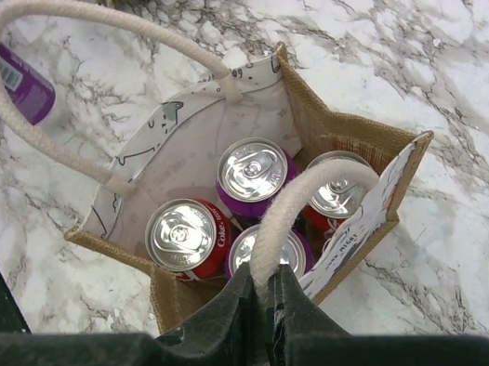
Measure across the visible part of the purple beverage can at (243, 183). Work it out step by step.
Physical size ≈ 6.0 cm
Opposite edges: (226, 205), (275, 145)
Size in pixels = √((275 - 226)² + (205 - 145)²) = 77 px
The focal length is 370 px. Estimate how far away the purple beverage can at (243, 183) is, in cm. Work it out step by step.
Distance from the camera = focal length · physical size / size in pixels = 370 · 6.0 / 77 = 28.8 cm
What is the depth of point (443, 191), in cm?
37.8
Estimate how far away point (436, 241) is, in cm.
36.4
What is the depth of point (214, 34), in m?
0.47
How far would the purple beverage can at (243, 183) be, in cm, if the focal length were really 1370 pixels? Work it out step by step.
Distance from the camera = focal length · physical size / size in pixels = 1370 · 6.0 / 77 = 106.8 cm
